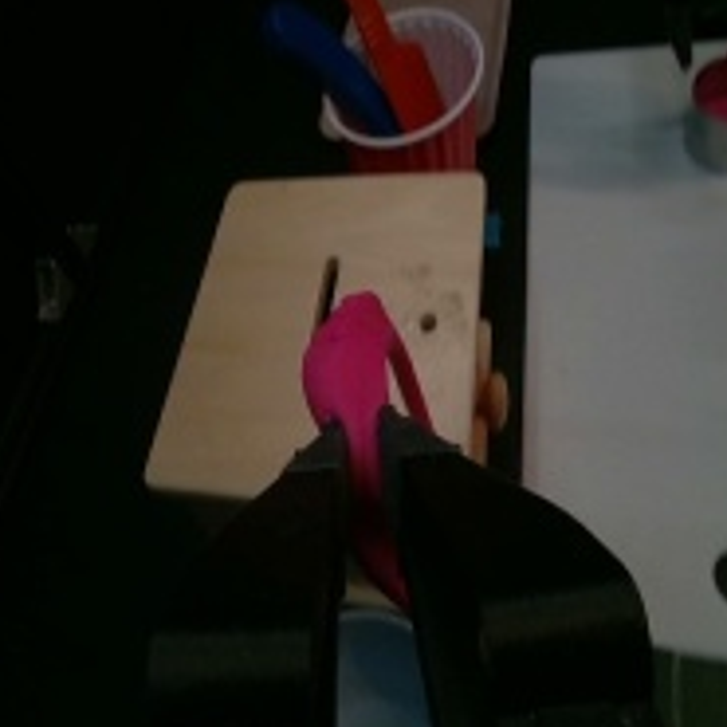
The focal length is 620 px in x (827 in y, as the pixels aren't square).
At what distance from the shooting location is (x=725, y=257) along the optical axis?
0.40 metres

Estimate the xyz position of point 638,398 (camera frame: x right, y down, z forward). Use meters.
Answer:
(0.163, 0.016, 0.366)

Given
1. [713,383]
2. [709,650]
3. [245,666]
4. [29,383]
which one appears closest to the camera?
[245,666]

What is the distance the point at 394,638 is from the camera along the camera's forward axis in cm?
31.1

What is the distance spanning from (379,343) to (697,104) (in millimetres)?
368

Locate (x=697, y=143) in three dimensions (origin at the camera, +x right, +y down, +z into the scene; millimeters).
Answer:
(231, -114, 423)

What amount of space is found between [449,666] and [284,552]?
0.04 meters

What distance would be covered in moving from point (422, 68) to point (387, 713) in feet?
1.00

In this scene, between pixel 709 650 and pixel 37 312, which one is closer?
pixel 709 650

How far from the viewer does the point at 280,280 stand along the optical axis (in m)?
0.32

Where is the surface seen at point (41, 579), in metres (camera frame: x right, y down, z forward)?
(-0.210, 0.106, 0.396)

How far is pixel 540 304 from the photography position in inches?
15.99

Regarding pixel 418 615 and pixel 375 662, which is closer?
pixel 418 615

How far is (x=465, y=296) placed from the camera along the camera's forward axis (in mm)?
295

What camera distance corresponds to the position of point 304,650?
0.07 m

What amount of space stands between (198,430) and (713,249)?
334 mm

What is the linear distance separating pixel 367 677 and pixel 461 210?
0.624ft

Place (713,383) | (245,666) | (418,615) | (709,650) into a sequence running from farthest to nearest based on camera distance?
(713,383) → (709,650) → (418,615) → (245,666)

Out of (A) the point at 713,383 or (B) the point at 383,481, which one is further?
(A) the point at 713,383

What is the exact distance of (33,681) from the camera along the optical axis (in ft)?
1.21

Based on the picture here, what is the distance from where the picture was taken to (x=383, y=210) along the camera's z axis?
332 mm

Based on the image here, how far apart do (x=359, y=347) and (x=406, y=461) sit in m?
0.04

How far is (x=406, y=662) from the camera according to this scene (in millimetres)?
318
